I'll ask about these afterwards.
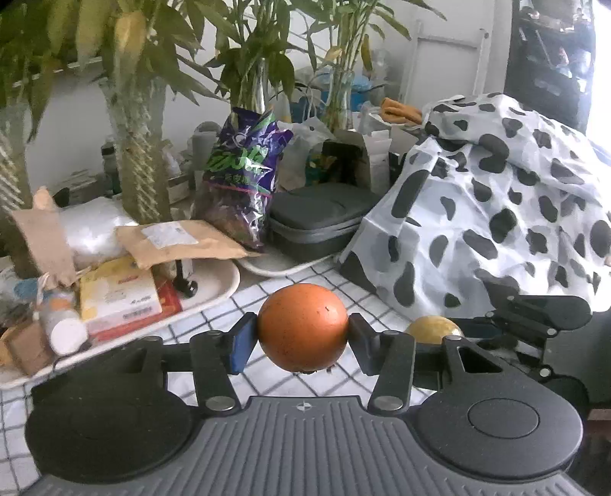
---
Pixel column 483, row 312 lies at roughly 12.9 in from the camera.
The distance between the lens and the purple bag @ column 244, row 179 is 15.6 in.
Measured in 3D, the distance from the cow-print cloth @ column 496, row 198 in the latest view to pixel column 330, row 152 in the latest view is 13.5 in.
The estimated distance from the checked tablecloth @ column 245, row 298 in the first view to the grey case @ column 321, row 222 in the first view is 6.1 in.
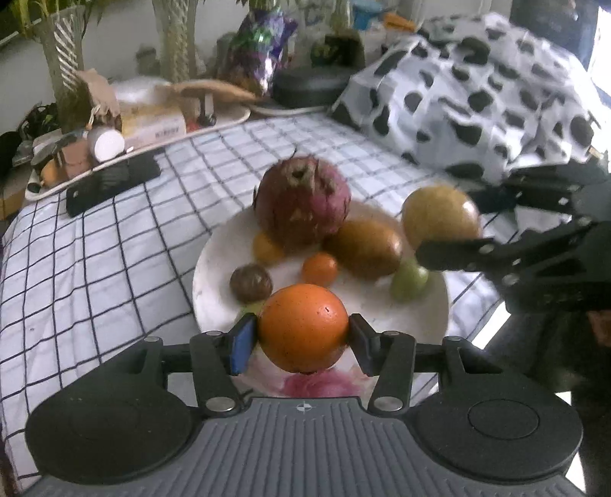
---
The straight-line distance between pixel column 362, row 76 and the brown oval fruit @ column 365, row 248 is 15.8 in.
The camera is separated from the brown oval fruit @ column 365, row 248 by 9.0 in.
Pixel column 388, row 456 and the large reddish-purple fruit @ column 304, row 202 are 6.8 in apart.
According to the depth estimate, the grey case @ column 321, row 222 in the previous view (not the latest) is 16.3 in from the camera.
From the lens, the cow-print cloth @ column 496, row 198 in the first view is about 17.4 in away.
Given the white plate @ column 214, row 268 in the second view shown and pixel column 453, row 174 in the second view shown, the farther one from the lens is pixel column 453, row 174 in the second view shown.
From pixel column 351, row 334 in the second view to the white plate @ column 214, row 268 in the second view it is 5.1 in.
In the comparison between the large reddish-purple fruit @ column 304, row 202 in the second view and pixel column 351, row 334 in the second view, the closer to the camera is pixel column 351, row 334 in the second view.
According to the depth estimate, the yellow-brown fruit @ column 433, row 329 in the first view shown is 7.8 in from the camera.
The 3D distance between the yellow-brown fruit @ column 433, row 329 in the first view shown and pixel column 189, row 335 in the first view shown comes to 10.6 in.
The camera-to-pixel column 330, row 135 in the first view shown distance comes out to 23.3 in.
